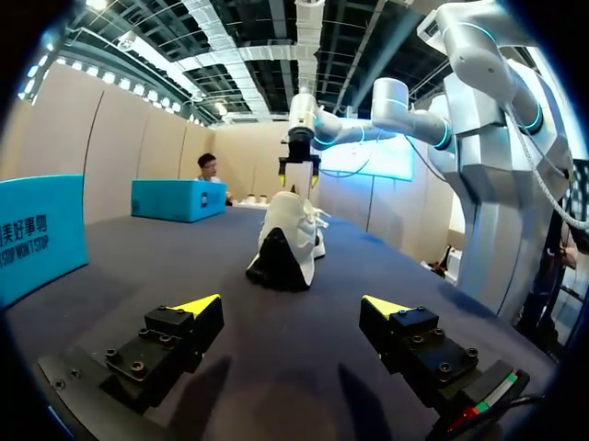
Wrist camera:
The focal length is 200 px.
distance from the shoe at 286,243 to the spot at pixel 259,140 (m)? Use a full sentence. The segment joining the shoe at 286,243 and the spot at pixel 259,140 has a length of 2.67 metres.
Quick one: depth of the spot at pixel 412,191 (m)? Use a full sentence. From the lens, the spot at pixel 412,191 is about 2.22 metres away.
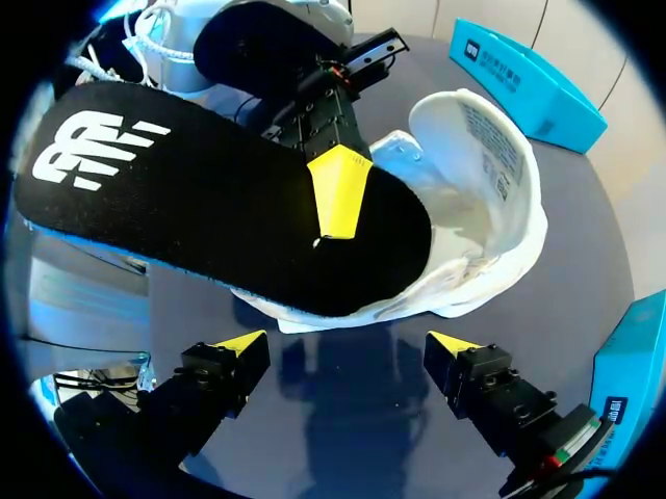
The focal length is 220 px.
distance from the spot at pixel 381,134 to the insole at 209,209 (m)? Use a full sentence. The segment joining the spot at pixel 381,134 and the insole at 209,209 has a length of 0.26 metres.
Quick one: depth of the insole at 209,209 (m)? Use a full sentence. From the lens, the insole at 209,209 is about 0.06 metres away.
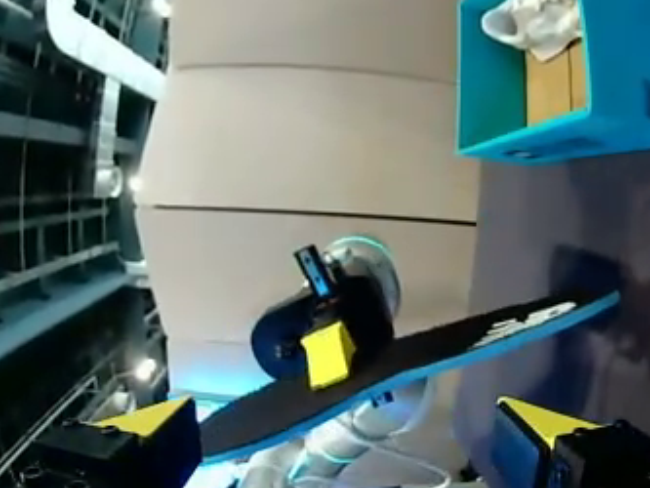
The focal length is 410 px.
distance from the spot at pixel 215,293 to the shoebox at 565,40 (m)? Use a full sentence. The segment joining the spot at pixel 215,293 and the shoebox at 565,40 has a length of 1.67 metres.
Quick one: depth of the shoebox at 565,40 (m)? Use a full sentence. From the lens, the shoebox at 565,40 is about 0.49 metres away.
